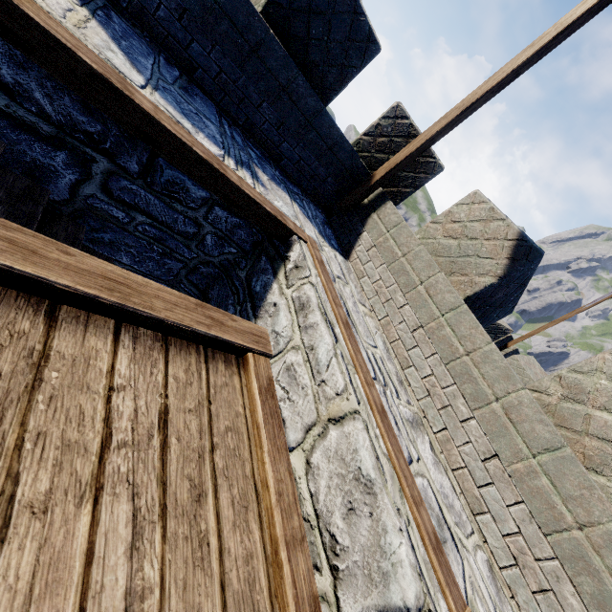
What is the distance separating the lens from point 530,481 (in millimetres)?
2652

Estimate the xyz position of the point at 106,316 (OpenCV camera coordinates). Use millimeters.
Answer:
(-709, 39, 1089)

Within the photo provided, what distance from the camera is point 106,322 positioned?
42.5 inches

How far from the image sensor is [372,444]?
2.11m

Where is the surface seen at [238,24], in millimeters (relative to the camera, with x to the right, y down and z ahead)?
(-723, -3022, 3283)

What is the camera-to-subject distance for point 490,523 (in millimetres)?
2723

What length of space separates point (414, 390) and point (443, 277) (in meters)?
1.41

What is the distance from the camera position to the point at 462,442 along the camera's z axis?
3.06 metres

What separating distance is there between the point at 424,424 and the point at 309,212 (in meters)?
3.23

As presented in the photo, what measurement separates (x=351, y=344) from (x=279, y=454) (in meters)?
1.59

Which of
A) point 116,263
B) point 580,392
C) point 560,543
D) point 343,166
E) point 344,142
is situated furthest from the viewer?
point 343,166

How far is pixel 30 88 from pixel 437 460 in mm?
4515

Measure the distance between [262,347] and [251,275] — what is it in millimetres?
2208

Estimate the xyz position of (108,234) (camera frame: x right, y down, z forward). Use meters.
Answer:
(-2.07, -0.75, 3.20)

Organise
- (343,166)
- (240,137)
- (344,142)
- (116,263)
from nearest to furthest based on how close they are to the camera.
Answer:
1. (116,263)
2. (240,137)
3. (344,142)
4. (343,166)

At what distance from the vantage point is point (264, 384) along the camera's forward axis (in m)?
1.48

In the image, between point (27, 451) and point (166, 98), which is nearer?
point (27, 451)

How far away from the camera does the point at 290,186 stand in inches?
180

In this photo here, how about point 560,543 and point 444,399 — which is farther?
point 444,399

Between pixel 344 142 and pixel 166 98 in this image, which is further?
pixel 344 142

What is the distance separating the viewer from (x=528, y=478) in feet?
8.75

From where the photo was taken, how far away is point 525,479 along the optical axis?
268 cm

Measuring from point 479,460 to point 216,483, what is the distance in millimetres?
2834
